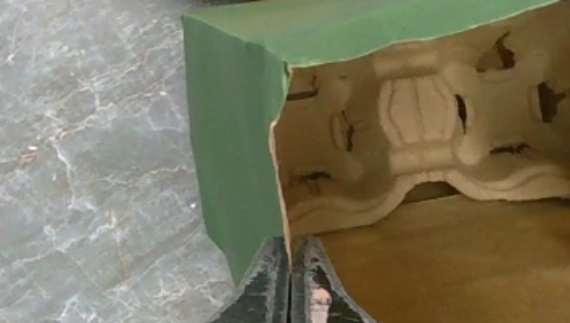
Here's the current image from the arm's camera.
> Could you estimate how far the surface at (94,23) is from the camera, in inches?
16.9
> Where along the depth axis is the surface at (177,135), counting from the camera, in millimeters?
407
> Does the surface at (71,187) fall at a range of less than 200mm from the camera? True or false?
False
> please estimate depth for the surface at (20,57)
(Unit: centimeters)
41.6
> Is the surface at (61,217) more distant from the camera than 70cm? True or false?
False
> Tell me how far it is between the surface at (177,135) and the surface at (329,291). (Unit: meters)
0.305
